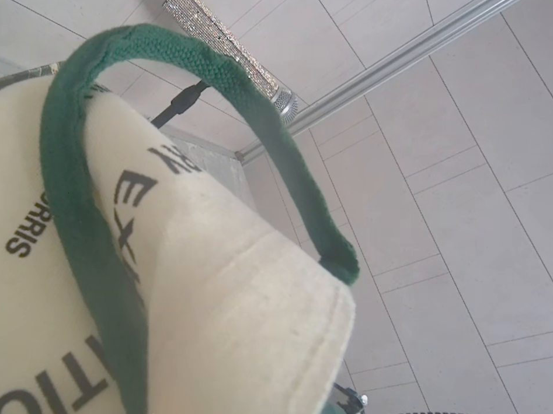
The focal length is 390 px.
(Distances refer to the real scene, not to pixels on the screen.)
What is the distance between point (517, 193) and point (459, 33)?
11.77 inches

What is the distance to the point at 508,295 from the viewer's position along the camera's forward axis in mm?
871

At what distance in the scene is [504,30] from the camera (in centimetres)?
86.9

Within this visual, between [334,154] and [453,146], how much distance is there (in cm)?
22.1

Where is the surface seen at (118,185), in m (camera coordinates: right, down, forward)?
(-0.044, -0.006, 0.102)

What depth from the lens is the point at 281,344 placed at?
73 millimetres

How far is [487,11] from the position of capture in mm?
860

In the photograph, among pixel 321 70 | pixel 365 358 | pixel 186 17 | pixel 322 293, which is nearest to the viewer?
pixel 322 293

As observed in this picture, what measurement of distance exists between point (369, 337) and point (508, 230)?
32.7 cm

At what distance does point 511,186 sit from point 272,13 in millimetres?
538

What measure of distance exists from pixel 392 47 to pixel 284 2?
13.16 inches

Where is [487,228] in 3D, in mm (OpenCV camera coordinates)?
(374, 41, 885)

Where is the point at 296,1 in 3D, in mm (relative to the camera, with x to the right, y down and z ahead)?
(22, -291, 638)

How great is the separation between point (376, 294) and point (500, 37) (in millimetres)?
508

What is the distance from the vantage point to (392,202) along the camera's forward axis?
945 millimetres

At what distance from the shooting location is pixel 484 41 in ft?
2.89

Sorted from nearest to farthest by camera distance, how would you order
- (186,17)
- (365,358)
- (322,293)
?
1. (322,293)
2. (186,17)
3. (365,358)

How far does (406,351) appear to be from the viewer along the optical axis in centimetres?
93.0

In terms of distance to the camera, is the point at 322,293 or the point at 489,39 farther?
the point at 489,39

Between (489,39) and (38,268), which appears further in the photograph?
(489,39)

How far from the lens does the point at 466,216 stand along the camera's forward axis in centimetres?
89.5

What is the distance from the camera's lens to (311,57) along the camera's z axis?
2.601ft

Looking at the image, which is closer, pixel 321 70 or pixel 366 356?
pixel 321 70
